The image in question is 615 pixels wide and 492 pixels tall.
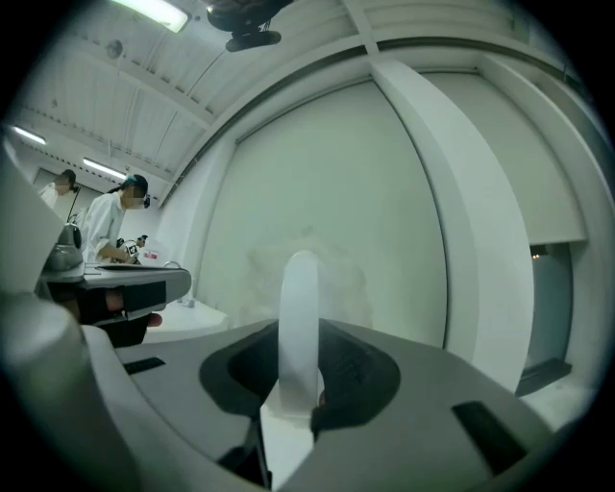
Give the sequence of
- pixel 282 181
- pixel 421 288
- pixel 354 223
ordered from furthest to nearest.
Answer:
pixel 282 181 > pixel 354 223 > pixel 421 288

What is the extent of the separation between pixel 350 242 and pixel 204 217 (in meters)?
1.265

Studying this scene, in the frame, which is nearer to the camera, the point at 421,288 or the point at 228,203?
the point at 421,288

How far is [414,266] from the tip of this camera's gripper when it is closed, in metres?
0.496

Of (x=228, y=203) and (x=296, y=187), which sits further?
(x=228, y=203)

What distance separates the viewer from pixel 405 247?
455 millimetres

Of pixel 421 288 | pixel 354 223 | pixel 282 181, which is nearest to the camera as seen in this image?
pixel 421 288

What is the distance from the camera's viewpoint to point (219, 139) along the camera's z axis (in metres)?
1.441

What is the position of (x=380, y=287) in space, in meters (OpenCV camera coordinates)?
(0.256, 0.145, 0.463)

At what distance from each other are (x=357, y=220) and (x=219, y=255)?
94.0cm

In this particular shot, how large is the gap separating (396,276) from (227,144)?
196.0 centimetres

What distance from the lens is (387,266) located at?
46.9 cm

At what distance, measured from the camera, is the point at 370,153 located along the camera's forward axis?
0.611m

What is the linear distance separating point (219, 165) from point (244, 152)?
0.299 metres

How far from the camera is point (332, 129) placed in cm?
77.8

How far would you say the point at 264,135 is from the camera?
117.6cm

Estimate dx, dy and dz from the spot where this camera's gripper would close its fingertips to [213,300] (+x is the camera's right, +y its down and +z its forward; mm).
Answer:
(-627, 318, 755)

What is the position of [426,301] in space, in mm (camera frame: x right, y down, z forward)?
(397, 182, 383)

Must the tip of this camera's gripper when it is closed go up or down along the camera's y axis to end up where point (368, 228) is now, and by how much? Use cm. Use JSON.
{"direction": "up", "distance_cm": 12.3}

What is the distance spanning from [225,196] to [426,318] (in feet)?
5.049

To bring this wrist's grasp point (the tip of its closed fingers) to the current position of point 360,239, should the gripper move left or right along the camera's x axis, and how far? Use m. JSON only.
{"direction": "right", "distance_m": 0.216}

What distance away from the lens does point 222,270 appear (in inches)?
35.07

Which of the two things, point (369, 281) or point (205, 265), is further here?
point (205, 265)

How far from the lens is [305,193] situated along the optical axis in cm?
72.4

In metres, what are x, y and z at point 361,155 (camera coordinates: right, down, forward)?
(0.278, -0.457, 0.631)

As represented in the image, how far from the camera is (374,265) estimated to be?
491mm

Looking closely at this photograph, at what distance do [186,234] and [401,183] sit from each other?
1532mm
